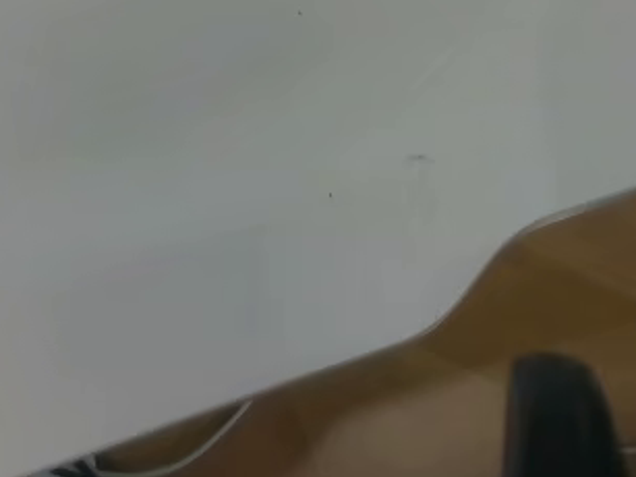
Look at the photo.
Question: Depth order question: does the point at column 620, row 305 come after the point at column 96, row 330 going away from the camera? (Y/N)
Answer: Y.

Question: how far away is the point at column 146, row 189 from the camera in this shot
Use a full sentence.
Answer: Along the camera's viewing axis, the point at column 146, row 189 is 44.7 cm out.

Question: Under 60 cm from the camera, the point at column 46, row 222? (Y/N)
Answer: Y.

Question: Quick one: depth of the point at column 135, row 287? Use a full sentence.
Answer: Relative to the camera, the point at column 135, row 287 sits at a depth of 44.0 cm.

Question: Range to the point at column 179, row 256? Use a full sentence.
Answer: Looking through the camera, the point at column 179, row 256 is about 44.2 cm away.

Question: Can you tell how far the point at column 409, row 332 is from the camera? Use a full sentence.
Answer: The point at column 409, row 332 appears at a camera distance of 43.5 cm.

